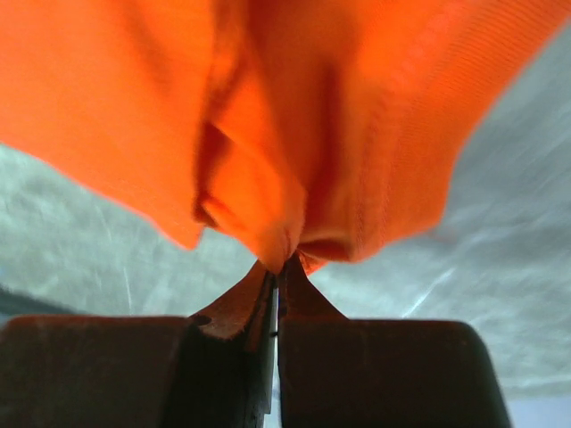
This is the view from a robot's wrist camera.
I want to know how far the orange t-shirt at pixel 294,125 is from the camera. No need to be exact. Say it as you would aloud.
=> eleven centimetres
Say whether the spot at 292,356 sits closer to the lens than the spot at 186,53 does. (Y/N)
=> Y
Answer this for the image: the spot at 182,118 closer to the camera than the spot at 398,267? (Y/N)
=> Y
